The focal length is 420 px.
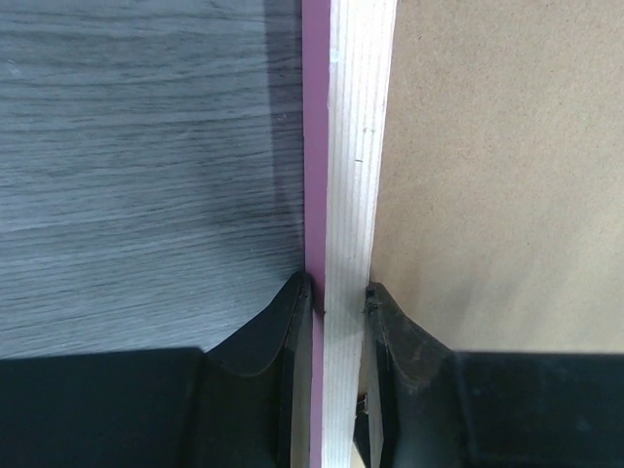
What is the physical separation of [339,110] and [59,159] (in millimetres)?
69

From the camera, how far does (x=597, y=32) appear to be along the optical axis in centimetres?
12.6

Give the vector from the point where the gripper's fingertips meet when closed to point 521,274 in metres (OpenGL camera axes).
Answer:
(0.088, -0.001, -0.041)

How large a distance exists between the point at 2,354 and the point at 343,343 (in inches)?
4.23

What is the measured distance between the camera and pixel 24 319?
0.415 ft

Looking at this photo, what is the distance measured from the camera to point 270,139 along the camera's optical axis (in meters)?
0.12

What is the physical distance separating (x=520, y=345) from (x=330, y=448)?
11.9 centimetres

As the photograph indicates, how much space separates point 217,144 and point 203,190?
0.01 meters

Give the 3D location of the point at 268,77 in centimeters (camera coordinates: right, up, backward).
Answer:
(-1.1, 4.0, -10.9)

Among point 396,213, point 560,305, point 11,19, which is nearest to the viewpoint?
point 11,19

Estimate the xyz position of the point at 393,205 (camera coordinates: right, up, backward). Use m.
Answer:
(0.028, 0.010, -0.143)

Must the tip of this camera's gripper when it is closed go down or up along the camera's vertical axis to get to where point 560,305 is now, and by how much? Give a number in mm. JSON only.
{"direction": "down", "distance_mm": 21}

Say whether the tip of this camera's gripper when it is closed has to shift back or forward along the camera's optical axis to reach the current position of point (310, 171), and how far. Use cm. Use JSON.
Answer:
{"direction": "back", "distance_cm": 2.6}

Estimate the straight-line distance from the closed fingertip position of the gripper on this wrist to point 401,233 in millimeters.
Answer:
29

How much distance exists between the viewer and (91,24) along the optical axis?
92 mm

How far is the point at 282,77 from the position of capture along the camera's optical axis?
0.11m

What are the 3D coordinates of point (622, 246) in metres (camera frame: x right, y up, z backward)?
(0.163, -0.006, -0.206)

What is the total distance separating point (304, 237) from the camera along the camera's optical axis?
141mm

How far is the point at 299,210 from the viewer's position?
13.5 cm

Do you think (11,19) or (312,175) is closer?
(11,19)

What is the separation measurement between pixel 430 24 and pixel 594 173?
4.28 inches

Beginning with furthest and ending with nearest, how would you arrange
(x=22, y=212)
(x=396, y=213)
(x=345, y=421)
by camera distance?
1. (x=345, y=421)
2. (x=396, y=213)
3. (x=22, y=212)

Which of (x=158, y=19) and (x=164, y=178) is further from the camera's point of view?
(x=164, y=178)

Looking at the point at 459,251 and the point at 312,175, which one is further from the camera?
the point at 459,251

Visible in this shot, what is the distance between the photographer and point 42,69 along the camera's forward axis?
0.09m

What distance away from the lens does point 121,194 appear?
11.4cm

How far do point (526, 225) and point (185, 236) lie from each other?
136 millimetres
